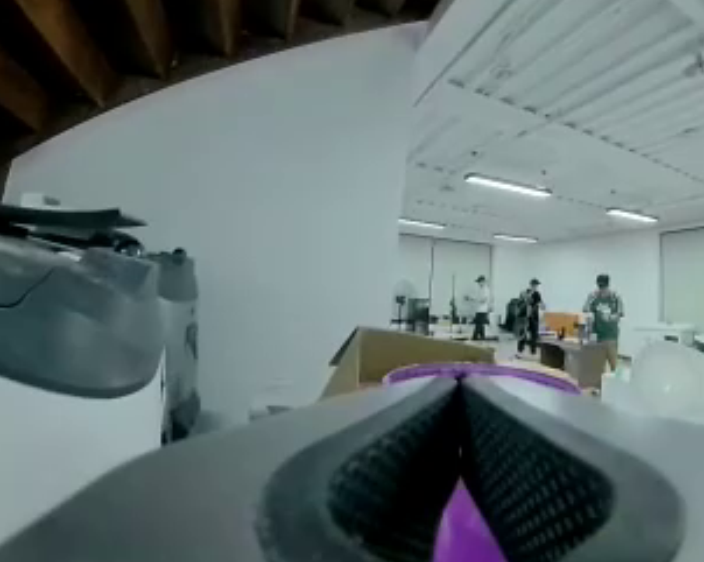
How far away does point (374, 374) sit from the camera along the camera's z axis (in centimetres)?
113.6

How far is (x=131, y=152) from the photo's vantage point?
1325 mm

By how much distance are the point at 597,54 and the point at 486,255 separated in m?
3.877

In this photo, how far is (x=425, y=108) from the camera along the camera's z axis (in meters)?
2.475

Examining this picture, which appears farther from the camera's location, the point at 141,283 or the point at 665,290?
the point at 665,290

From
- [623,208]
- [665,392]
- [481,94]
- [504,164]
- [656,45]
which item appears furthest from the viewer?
[623,208]

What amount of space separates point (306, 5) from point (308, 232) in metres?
1.019

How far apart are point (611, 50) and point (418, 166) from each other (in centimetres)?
260.9

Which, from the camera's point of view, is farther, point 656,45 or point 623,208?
point 623,208

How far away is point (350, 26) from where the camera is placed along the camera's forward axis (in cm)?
140.0

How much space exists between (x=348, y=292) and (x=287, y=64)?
1.084 metres

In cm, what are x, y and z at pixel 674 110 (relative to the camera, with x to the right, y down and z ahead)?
(250.3, -127.4, 178.5)

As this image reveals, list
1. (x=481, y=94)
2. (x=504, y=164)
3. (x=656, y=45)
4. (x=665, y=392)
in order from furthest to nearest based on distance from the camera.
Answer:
(x=504, y=164), (x=481, y=94), (x=656, y=45), (x=665, y=392)

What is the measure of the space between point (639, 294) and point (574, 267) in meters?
1.147

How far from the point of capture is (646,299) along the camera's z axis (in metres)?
4.214

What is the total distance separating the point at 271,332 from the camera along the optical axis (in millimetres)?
1594

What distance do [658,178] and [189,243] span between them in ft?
14.852

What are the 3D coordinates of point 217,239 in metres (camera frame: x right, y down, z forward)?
(-0.555, -0.159, 1.474)

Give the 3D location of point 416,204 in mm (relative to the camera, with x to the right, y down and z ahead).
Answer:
(814, -994, 4456)

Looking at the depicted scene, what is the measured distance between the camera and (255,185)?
4.866 feet

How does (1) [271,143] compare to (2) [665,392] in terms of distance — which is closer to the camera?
(2) [665,392]

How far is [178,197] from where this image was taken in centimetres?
140.5

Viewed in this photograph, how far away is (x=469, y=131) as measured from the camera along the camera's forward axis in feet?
9.412
